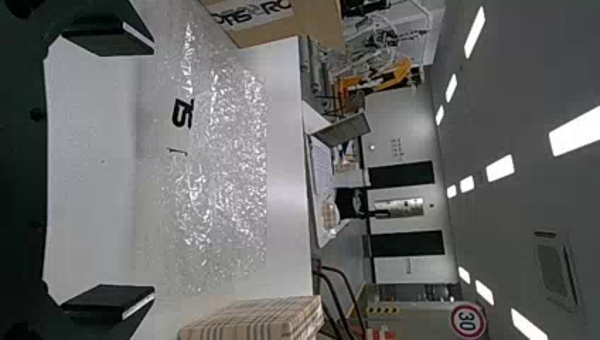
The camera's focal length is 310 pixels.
Query: Estimate the camera's range to the surface at (517, 16).
Result: The camera is 3.77 m from the surface at (517, 16).
Query: how far the surface at (531, 111) from the surface at (415, 95)
Result: The distance is about 6.52 m.
Query: Estimate how far from the lens the surface at (551, 68) is.
Result: 3.17 m from the camera.
